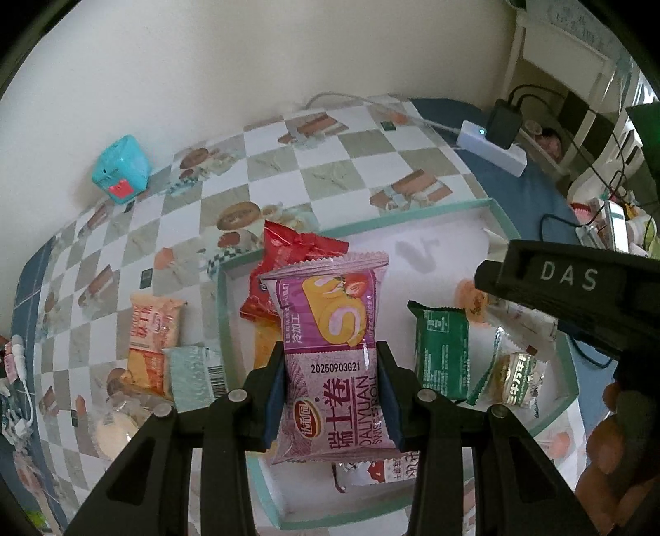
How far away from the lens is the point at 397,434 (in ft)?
0.221

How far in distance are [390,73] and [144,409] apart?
59.9 centimetres

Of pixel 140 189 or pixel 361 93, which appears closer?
pixel 140 189

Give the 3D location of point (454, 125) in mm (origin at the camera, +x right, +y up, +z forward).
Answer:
(216, 272, 336)

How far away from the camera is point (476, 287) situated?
131 mm

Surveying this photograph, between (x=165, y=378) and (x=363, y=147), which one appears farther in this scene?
(x=363, y=147)

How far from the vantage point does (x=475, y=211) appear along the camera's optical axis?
23.7 cm

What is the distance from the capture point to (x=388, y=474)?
0.447 ft

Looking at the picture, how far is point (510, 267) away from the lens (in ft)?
0.235

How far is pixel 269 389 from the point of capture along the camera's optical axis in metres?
0.082

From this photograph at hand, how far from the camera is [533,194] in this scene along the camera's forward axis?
0.267m

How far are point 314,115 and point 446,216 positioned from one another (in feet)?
0.858

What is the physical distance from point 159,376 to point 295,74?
1.445 ft

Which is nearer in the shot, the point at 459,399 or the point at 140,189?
the point at 459,399

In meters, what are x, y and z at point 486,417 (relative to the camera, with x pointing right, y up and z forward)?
(0.052, -0.044, 0.063)

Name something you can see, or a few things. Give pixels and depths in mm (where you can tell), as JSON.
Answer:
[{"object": "green packet", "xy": [444, 355], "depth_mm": 167}, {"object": "turquoise cube", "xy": [120, 169]}, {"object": "shallow white tray", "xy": [413, 219], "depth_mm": 229}, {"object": "purple Swiss-roll packet", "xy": [330, 351], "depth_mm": 100}, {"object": "small clear-wrapped round snack", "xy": [516, 371]}, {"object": "orange packet", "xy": [153, 342], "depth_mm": 180}]

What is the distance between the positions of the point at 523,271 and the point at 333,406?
0.291 ft

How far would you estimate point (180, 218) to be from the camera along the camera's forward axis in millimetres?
277
